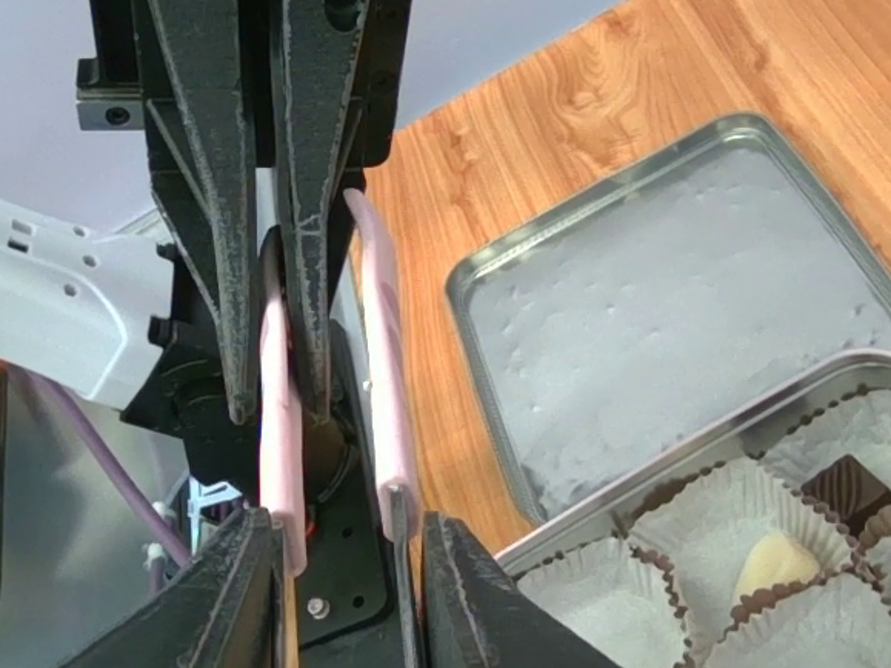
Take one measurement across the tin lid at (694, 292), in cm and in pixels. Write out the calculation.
Physical size: about 19.1 cm
Edge pixels: (476, 388), (853, 223)
Size in pixels = sqrt((853 - 476)^2 + (388 - 223)^2) = 412 px
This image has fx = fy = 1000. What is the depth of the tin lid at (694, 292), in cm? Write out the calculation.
Distance from the camera = focal length * physical size / size in pixels = 1000 * 19.1 / 412 = 46.4 cm
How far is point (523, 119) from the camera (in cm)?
61.1
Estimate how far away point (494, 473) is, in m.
0.488
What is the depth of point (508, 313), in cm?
53.5
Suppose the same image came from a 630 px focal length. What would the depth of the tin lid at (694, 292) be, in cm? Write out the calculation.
Distance from the camera = focal length * physical size / size in pixels = 630 * 19.1 / 412 = 29.2 cm
